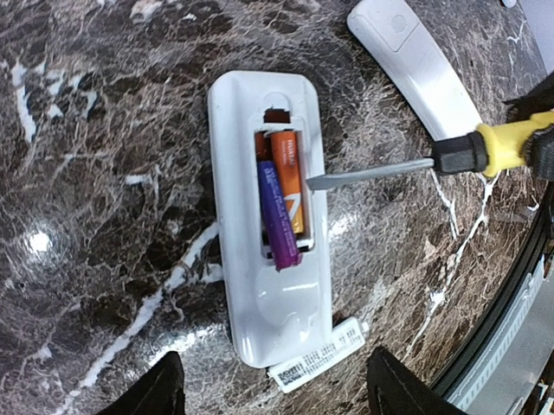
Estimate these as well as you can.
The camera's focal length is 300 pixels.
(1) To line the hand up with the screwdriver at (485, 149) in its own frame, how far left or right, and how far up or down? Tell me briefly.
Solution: Shift 2.8 inches to the right and 2.9 inches up.
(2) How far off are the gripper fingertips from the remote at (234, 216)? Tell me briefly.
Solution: Something like 2.3 inches.
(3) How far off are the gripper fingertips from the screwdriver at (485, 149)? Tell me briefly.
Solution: Something like 4.0 inches.
